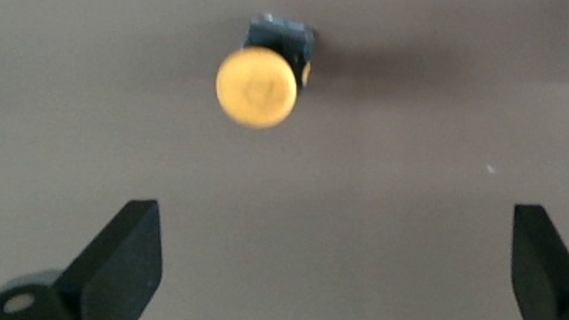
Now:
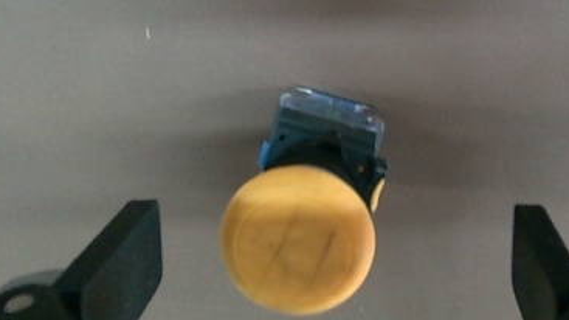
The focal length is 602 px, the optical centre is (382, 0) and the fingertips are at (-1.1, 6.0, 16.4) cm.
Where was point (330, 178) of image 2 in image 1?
[271, 55]
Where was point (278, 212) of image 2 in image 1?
[245, 71]
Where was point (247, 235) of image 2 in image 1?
[229, 83]
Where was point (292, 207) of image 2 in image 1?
[252, 69]
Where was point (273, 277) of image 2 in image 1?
[243, 105]
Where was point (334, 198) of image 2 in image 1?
[274, 64]
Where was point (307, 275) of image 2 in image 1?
[261, 104]
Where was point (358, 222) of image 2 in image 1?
[286, 77]
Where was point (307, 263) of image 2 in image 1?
[260, 97]
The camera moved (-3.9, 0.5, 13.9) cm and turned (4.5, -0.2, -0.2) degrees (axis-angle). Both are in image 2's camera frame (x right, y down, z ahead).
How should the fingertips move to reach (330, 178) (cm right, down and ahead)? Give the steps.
In image 1: (271, 55)
Lens distortion: small
With the camera's turn undone = (271, 55) rotated by (-4.5, 0.2, 0.2) degrees = (272, 103)
Disparity in y = 103 - 178 = -75 px
Pixels from centre = 103 - 0 = 103 px
Depth = (focal length * move down - pixels from centre * move ahead) / disparity = (602 * 0.5 - 103 * 13.9) / (-75) = (301 - 1431.7) / (-75) = -1130.7 / (-75) = 15.1 cm
Right of the camera = (x - centre x) * depth / focal length = (330 - 382) * 15.1 / 602 = -1.3 cm
Down from the camera = (y - centre y) * depth / focal length = (178 - 0) * 15.1 / 602 = 4.5 cm
Offset = (right, down, depth) - fingertips = (-1.3, 4.5, 15.1) - (-1.1, 6.0, 16.4) = (-0.2, -1.5, -1.3) cm
Would closing now pinch that exact spot? maybe
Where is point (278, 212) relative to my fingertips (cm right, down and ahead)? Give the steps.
In image 1: (245, 71)
Lens distortion: small
With the camera's turn undone = (245, 71) rotated by (-4.5, 0.2, 0.2) degrees = (245, 119)
Disparity in y = 119 - 212 = -93 px
Pixels from centre = 119 - 0 = 119 px
Depth = (focal length * move down - pixels from centre * move ahead) / disparity = (602 * 0.5 - 119 * 13.9) / (-93) = (301 - 1654.1) / (-93) = -1353.1 / (-93) = 14.5 cm
Right of the camera = (x - centre x) * depth / focal length = (278 - 382) * 14.5 / 602 = -2.5 cm
Down from the camera = (y - centre y) * depth / focal length = (212 - 0) * 14.5 / 602 = 5.1 cm
Offset = (right, down, depth) - fingertips = (-2.5, 5.1, 14.5) - (-1.1, 6.0, 16.4) = (-1.4, -0.9, -1.9) cm
Would closing now pinch that exact spot? maybe
